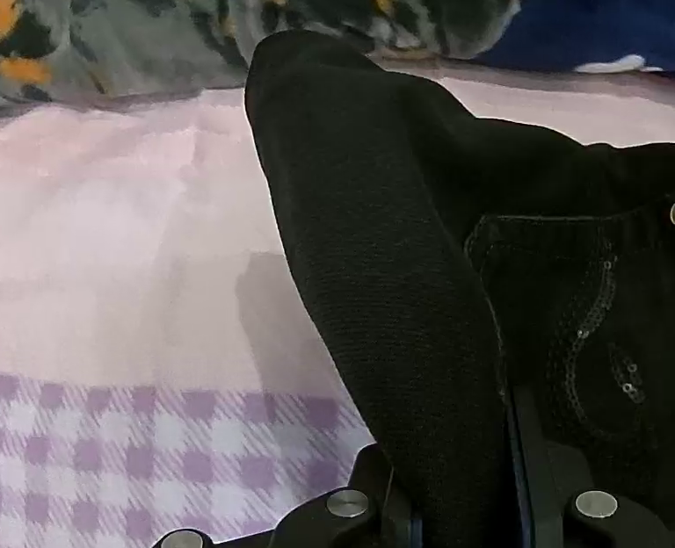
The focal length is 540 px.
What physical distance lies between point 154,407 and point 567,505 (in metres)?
0.172

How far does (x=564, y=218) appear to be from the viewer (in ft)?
0.468

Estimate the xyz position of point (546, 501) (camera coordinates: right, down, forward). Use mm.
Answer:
(33, 38, 79)

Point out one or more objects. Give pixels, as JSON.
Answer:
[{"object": "purple checked band", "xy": [27, 436]}]

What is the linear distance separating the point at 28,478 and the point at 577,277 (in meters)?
0.219

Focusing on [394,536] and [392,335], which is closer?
[394,536]

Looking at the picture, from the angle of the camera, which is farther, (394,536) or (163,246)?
(163,246)

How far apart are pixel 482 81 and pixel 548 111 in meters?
0.047

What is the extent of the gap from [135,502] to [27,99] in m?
0.250

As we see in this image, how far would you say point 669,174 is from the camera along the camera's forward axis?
0.472 feet

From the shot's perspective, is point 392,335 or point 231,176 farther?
point 231,176

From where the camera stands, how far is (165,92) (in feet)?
1.003

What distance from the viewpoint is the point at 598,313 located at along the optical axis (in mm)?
135

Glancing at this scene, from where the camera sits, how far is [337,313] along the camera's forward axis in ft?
0.372

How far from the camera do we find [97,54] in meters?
0.281

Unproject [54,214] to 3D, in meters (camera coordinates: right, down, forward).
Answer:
(-0.153, -0.029, 0.259)

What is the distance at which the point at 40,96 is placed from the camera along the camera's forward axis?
29.1cm

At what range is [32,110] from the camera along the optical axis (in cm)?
29.5
